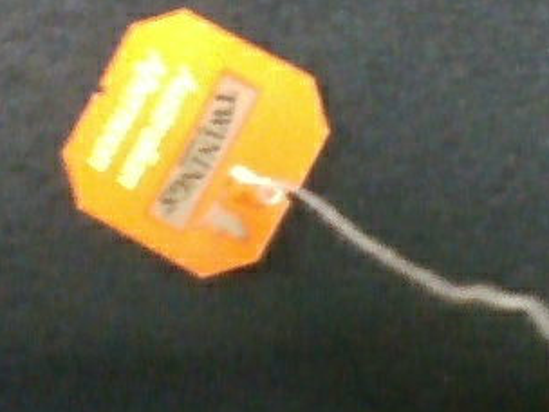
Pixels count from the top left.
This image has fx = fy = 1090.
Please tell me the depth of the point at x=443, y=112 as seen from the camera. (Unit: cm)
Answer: 13.7
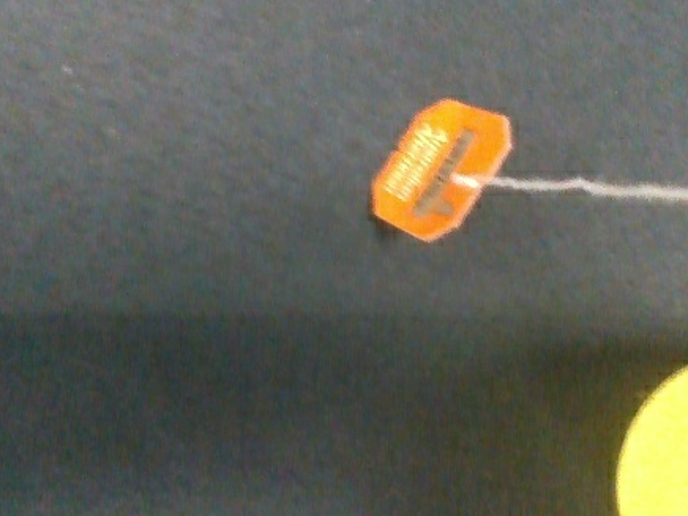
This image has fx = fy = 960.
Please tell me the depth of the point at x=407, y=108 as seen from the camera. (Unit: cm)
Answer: 19.9
